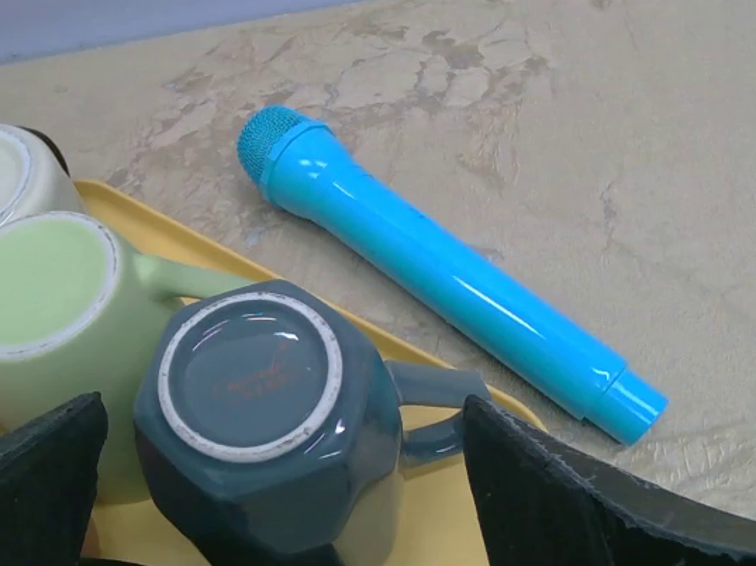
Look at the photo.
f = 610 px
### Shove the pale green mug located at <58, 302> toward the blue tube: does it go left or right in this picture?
Right

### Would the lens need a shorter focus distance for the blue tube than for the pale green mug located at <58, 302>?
No

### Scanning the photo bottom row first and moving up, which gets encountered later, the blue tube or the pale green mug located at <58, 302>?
The blue tube

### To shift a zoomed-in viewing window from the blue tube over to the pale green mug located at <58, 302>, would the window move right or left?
Left

